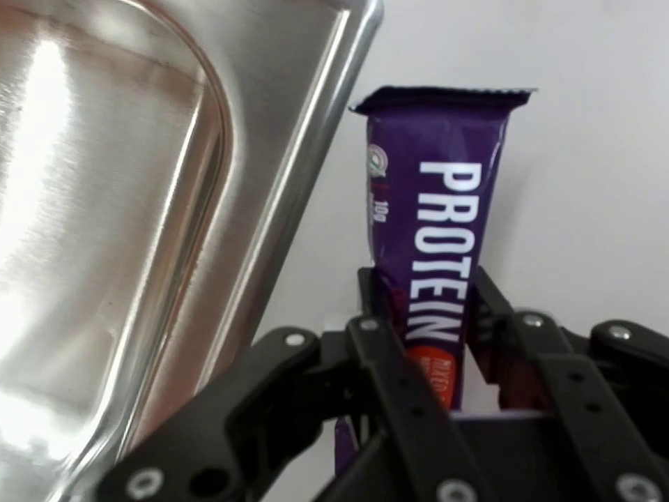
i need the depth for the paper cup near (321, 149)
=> No paper cup in this image.
From the camera, how far is the purple packet near (436, 140)?
=> 0.133 metres.
Which is at less depth: point (47, 29) or point (470, 142)?
=> Point (470, 142).
